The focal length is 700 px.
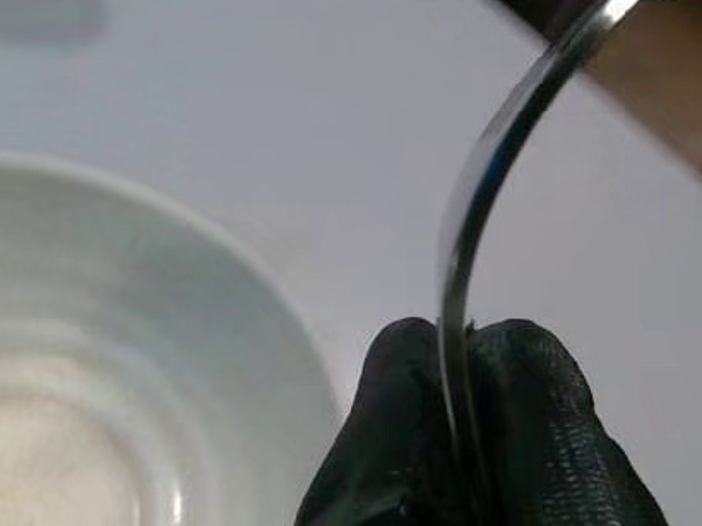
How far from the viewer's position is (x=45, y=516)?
7.48 inches

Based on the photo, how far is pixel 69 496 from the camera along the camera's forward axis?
195mm

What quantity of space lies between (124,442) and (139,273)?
0.05 meters

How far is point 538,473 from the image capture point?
6.3cm

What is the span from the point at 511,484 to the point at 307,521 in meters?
0.02

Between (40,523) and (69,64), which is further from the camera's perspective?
(69,64)

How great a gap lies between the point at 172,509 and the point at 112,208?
0.297 feet

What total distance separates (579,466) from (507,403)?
0.01 m

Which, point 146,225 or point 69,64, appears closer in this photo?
point 146,225

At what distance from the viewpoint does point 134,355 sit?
0.713ft

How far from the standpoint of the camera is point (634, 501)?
0.202ft

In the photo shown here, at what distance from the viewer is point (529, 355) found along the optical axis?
0.08m

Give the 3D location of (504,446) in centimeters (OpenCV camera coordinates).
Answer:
(1.5, 1.8, 6.8)

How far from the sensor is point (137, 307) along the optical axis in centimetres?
22.0

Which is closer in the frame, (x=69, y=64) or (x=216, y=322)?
(x=216, y=322)

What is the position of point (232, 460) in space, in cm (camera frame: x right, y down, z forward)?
(-3.4, 5.7, 20.1)

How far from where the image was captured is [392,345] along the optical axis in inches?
3.34

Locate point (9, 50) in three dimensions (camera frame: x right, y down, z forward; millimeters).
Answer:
(-148, -92, 319)

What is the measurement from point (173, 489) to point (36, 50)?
22.1cm

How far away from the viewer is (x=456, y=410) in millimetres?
72
